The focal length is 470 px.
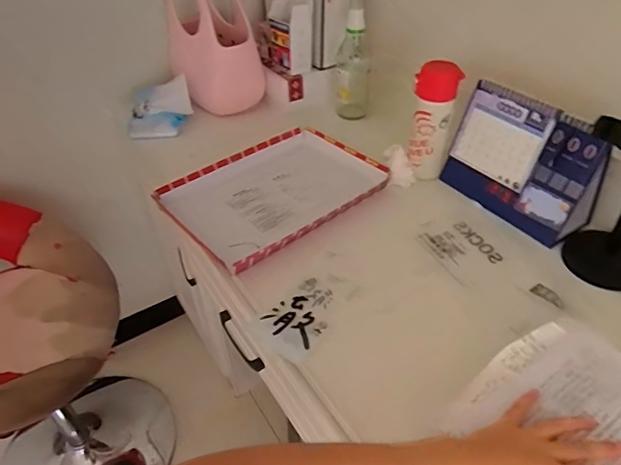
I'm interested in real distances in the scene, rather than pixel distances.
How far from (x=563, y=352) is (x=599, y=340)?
0.05m

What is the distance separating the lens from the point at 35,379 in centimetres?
78.9

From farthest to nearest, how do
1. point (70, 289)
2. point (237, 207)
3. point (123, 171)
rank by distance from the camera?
point (123, 171), point (70, 289), point (237, 207)

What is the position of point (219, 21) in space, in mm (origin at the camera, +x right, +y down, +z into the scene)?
(-184, -429, 963)

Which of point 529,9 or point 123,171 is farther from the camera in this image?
point 123,171

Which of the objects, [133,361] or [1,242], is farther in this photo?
[133,361]

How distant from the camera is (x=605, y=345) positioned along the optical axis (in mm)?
508

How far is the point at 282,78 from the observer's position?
1002 millimetres

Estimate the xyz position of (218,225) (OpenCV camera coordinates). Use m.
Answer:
(-0.150, -0.012, 0.774)

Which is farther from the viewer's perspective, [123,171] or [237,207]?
[123,171]

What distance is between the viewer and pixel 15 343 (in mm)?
839

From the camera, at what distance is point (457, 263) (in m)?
0.69

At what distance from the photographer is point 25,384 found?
2.554 feet

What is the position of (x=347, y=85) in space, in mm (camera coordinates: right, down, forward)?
(77, -303, 976)

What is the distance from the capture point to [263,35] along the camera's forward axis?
993 mm

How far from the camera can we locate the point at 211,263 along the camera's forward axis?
692 millimetres

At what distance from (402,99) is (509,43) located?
0.22m

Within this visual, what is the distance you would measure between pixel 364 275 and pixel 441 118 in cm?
29.2

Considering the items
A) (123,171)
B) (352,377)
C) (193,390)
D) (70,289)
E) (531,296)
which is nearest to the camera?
(352,377)

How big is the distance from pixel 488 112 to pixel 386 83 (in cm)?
28.9

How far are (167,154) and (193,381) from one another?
2.331 ft

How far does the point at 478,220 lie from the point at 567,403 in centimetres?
34.1

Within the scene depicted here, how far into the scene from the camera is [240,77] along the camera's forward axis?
3.391 feet
